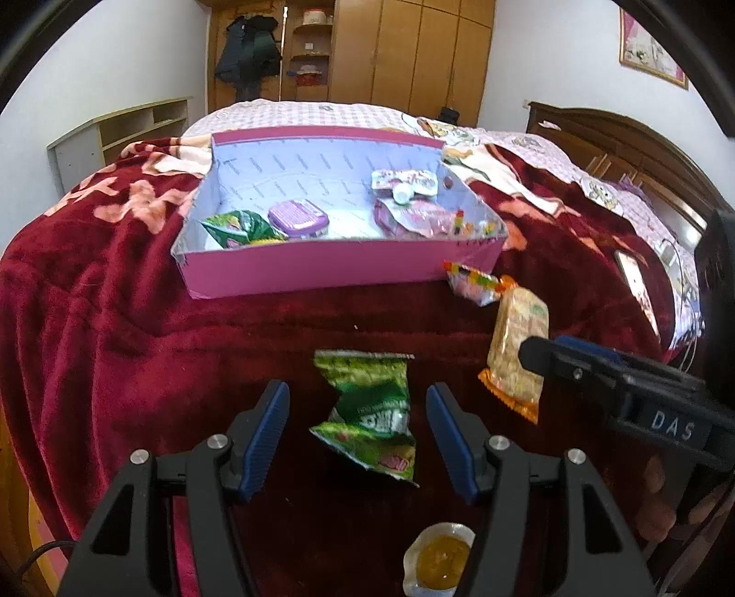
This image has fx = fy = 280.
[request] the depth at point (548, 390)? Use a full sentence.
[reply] Point (548, 390) appears at a camera distance of 0.161 metres.
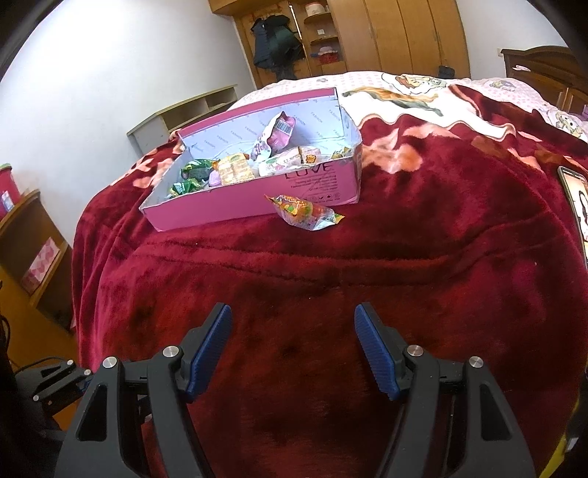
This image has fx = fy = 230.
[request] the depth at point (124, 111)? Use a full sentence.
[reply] Point (124, 111) appears at a camera distance of 1.077 metres.
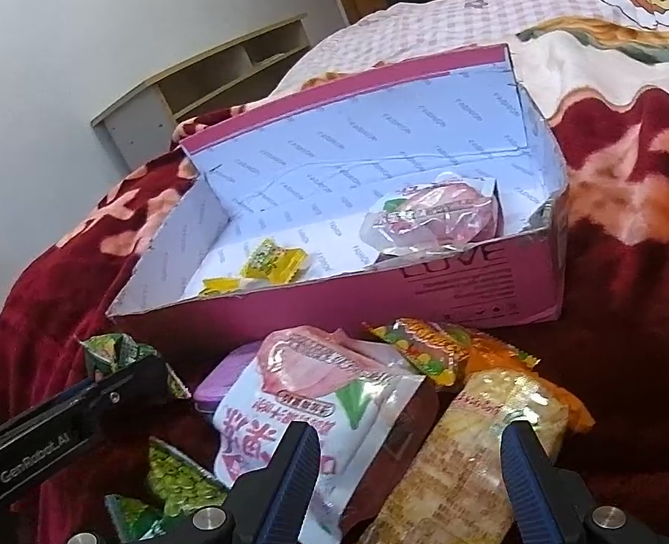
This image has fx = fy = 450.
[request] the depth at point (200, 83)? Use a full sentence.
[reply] Point (200, 83) appears at a camera distance of 1.673 metres.
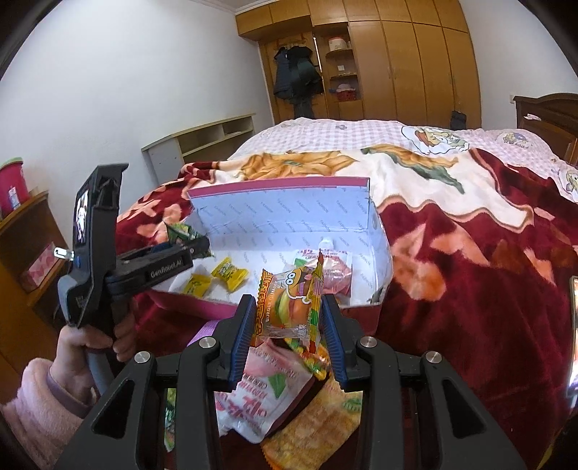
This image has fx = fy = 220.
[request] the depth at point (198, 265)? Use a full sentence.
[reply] Point (198, 265) appears at a camera distance of 0.308 metres.
